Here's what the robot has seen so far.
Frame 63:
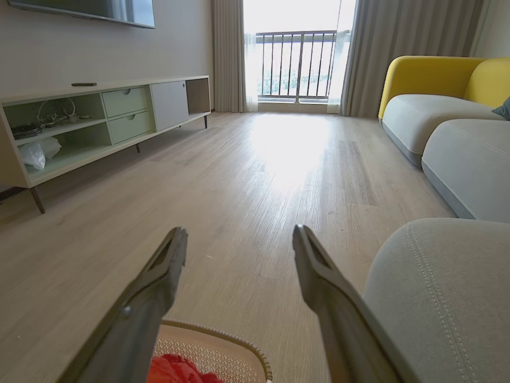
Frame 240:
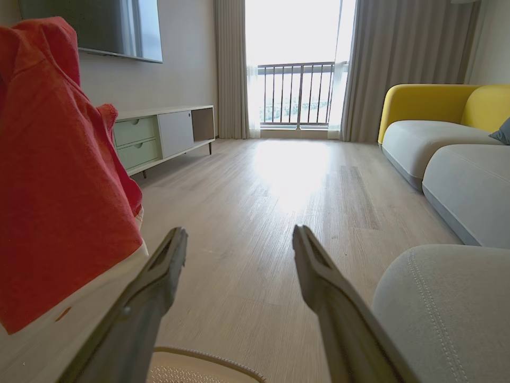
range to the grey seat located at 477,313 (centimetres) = 33
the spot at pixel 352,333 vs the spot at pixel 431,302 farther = spot at pixel 431,302
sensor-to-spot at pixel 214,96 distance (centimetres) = 355
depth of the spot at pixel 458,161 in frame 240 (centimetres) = 122
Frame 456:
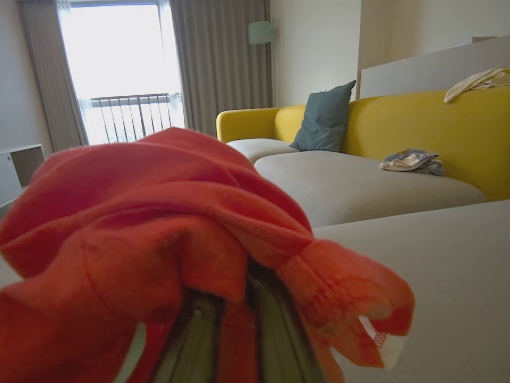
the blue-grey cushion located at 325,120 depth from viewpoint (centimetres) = 170
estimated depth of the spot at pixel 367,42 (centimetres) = 201
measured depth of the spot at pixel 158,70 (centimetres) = 338
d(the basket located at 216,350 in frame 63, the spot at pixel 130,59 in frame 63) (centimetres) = 220
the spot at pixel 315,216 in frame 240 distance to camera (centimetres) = 140
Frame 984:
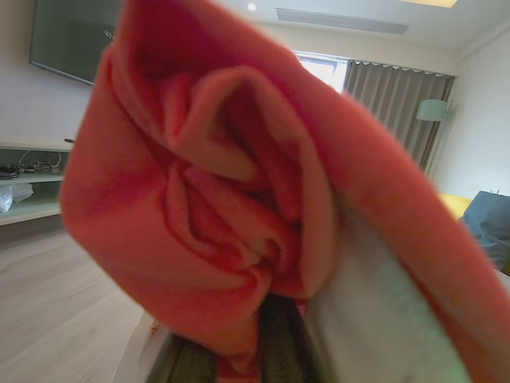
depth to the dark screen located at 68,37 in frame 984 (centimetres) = 139
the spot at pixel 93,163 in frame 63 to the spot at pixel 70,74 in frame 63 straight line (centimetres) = 58
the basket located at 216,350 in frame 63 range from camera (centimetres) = 47
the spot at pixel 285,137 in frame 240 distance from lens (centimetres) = 372
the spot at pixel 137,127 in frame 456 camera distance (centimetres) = 348
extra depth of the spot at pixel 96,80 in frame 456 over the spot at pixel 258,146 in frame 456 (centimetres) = 107
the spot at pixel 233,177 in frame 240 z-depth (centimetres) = 205
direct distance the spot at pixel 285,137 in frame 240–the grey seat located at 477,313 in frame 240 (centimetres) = 351
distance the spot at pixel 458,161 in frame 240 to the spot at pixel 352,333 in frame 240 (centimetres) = 146
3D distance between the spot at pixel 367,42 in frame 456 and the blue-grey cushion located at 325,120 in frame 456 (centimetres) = 83
